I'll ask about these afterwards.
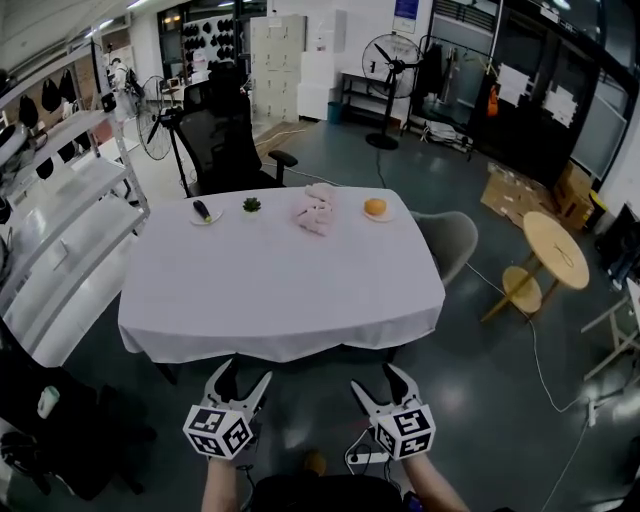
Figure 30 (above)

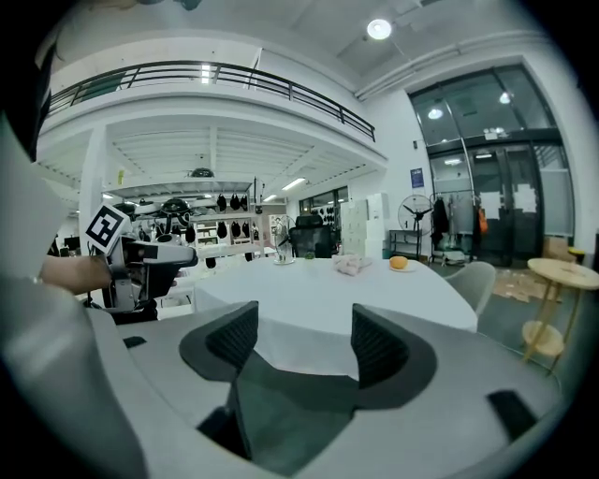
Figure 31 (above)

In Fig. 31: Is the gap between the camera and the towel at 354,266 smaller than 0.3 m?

no

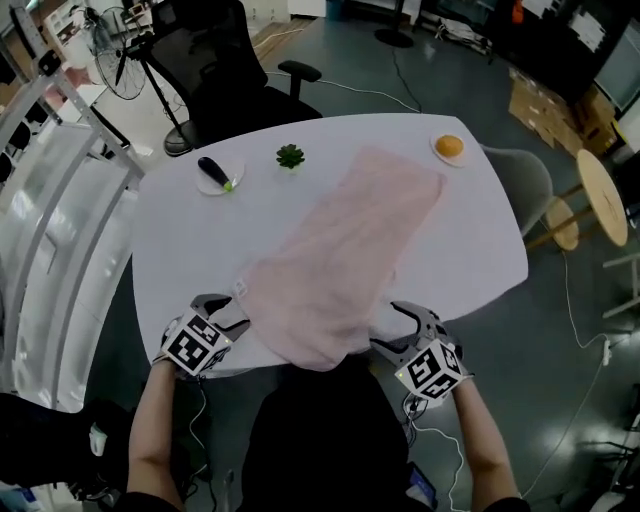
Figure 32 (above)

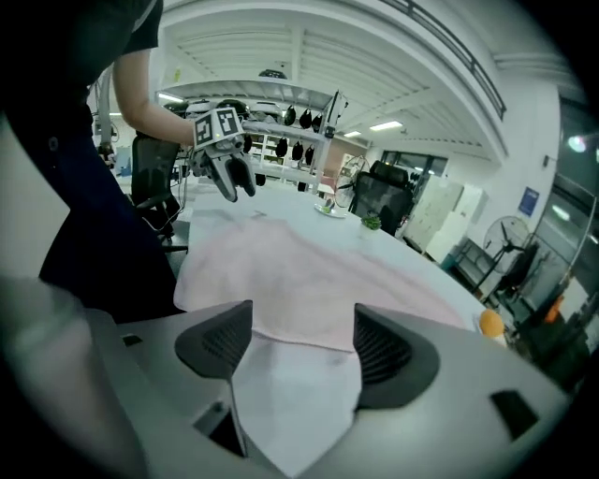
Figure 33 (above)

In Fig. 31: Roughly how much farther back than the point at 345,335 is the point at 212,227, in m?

Close to 5.23 m.

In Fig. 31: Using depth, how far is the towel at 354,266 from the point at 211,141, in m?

Estimated: 2.62 m.

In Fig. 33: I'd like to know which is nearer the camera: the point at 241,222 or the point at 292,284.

That's the point at 292,284.

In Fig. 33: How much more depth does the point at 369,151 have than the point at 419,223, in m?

The point at 369,151 is farther by 2.06 m.

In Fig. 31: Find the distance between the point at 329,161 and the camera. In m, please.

The depth is 3.38 m.

